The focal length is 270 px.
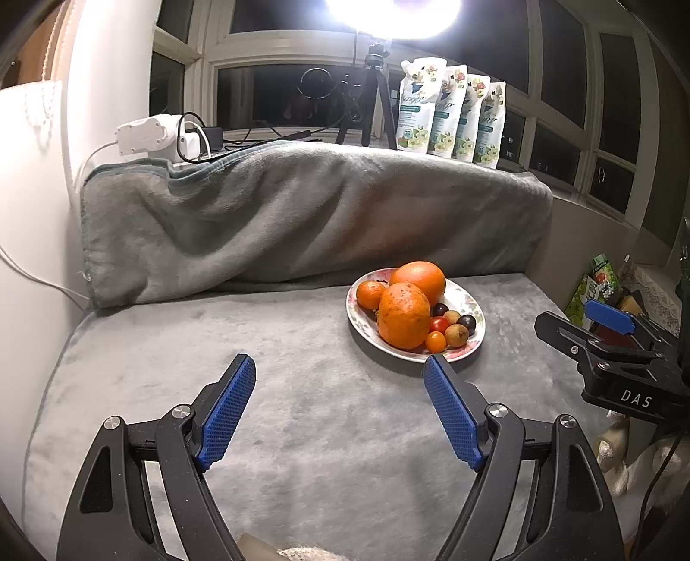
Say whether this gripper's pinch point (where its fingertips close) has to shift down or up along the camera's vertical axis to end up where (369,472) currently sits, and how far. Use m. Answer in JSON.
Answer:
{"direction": "down", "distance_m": 0.118}

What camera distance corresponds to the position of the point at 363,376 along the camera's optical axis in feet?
0.88

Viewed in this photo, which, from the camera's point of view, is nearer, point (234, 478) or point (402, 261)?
point (234, 478)

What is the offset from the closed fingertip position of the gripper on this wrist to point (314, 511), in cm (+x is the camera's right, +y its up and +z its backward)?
(-1.9, -13.6, -1.7)

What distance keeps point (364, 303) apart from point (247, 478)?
22.8 cm

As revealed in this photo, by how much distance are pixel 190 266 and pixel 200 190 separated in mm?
113

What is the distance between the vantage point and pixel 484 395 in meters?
0.24

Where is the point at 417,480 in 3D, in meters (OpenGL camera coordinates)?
(0.064, -0.160, -0.170)

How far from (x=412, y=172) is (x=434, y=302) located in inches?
6.97

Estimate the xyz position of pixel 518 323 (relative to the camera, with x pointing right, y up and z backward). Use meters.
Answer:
(0.277, -0.057, -0.341)

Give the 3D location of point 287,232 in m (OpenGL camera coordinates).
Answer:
(-0.066, 0.068, -0.326)

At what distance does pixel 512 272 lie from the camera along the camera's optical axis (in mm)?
463

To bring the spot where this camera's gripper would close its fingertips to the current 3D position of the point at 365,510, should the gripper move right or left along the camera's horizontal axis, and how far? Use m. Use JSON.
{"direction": "right", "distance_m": 0.020}

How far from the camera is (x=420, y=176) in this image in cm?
33.2

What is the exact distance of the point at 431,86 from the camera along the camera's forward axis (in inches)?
15.54

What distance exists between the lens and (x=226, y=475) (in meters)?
0.16

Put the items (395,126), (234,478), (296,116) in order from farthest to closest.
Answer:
(296,116)
(395,126)
(234,478)

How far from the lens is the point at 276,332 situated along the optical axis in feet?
1.02

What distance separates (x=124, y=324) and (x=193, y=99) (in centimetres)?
90.2

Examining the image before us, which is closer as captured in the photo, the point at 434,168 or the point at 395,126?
the point at 434,168

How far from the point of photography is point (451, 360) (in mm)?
247

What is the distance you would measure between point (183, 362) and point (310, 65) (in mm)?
1103

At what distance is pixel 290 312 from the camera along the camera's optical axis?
0.34m

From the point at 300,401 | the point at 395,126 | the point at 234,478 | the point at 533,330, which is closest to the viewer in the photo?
the point at 234,478

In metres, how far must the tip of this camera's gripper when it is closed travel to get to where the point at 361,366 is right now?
0.16

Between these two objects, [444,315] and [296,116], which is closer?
[444,315]

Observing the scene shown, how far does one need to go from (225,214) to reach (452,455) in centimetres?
36.1
